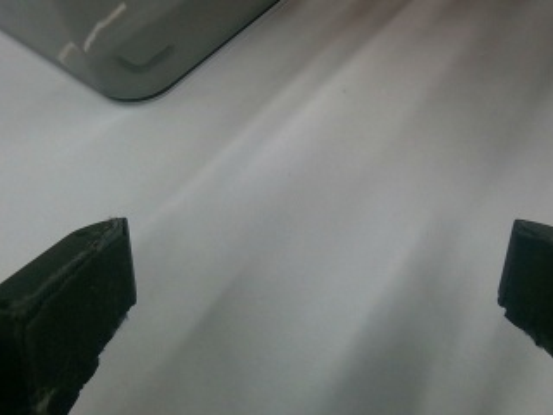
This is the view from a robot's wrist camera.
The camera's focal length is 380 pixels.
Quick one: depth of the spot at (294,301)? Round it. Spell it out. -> Twelve centimetres
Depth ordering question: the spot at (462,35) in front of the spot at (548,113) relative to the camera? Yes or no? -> No
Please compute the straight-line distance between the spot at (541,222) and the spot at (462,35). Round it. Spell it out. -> Eleven centimetres
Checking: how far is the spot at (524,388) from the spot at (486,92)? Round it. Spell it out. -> Twelve centimetres
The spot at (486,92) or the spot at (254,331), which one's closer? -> The spot at (254,331)
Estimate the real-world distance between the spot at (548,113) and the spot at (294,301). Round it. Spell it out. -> Fourteen centimetres
